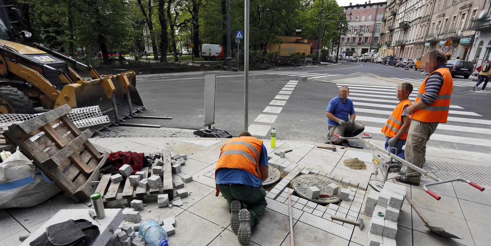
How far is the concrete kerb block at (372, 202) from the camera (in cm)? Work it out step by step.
Opposite edges: (375, 190), (367, 214)
Physical size ≈ 34.6 cm
Size in the image = √((375 − 367)² + (214 − 190)²) = 25 px
Focal length ≈ 240 px
Distance = focal length × physical size / size in the image = 240 × 34.6 / 25 = 332.2 cm
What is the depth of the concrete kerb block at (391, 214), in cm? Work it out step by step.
Opposite edges: (385, 212), (398, 216)
Physical size ≈ 16.9 cm
Size in the image = √((398 − 385)² + (216 − 212)²) = 14 px
Distance = focal length × physical size / size in the image = 240 × 16.9 / 14 = 289.7 cm
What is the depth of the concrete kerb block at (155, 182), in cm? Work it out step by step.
Opposite edges: (147, 181), (161, 181)
Physical size ≈ 22.0 cm
Size in the image = 161 − 147 = 14 px
Distance = focal length × physical size / size in the image = 240 × 22.0 / 14 = 377.1 cm
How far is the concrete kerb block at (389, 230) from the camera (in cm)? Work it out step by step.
Opposite edges: (391, 221), (388, 237)
Physical size ≈ 19.2 cm
Size in the image = √((391 − 388)² + (237 − 221)²) = 16 px
Distance = focal length × physical size / size in the image = 240 × 19.2 / 16 = 288.0 cm
